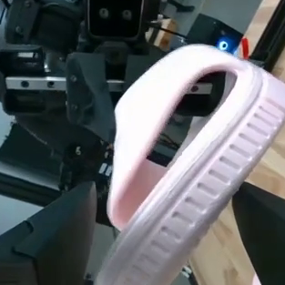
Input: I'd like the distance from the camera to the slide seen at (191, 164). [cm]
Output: 9.4
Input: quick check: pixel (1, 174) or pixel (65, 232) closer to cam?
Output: pixel (65, 232)
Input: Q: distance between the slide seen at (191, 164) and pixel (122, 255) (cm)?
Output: 3.6
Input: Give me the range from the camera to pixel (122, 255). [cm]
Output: 9.4
